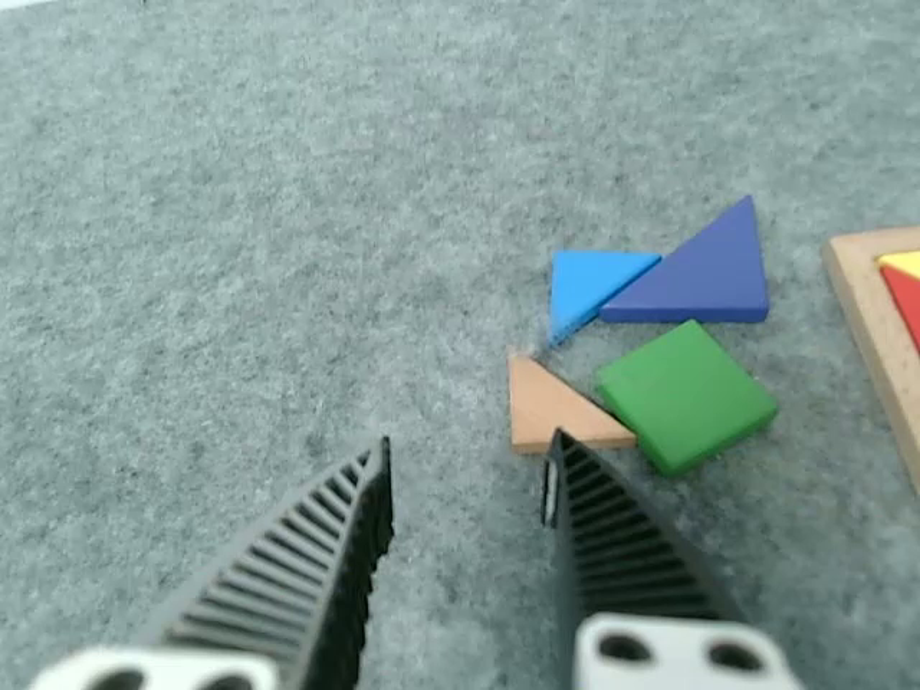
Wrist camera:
**Question:** I'm trying to figure out the layout here. Is the blue triangle at x=710, y=281 on the left or the right of the tan triangle at x=544, y=403 in the photo?
**Answer:** Right

**Question:** The blue triangle at x=710, y=281 remains still. In the picture, must the green square travel down or up to get to it?
**Answer:** Up

**Question:** Which horizontal direction should the green square be moved so that it is in the centre of the image, not off to one side?
**Answer:** Left

**Question:** I'm curious, is the green square wider than 0.07 m? Write 1 for yes and 0 for no.
**Answer:** 0

**Question:** vertically in the picture, does the blue triangle at x=710, y=281 go down or up to reach the tan triangle at x=544, y=403?
**Answer:** Down

